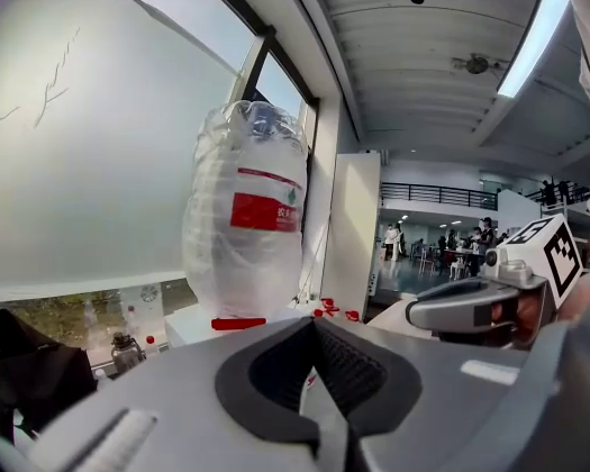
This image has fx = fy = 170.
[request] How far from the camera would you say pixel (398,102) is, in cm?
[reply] around 163.1 centimetres
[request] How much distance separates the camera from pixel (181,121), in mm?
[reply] around 645 millimetres
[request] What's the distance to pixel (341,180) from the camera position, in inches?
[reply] around 57.7 inches
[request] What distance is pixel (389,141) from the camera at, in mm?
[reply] around 2294 millimetres
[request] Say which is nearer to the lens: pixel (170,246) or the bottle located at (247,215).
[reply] the bottle located at (247,215)
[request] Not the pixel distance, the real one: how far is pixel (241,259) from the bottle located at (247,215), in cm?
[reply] around 7.5 centimetres
